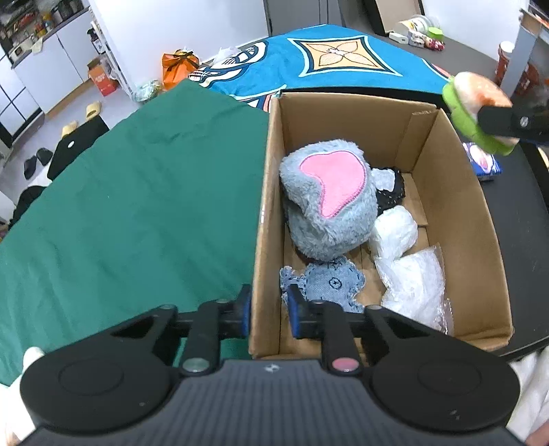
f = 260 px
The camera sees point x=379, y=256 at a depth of 7.5in.
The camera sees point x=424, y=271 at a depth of 6.6in.
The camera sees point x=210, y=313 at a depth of 3.5in.
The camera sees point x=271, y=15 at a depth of 45.8in.
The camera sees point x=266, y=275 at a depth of 5.2in.
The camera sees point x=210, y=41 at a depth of 44.4in.
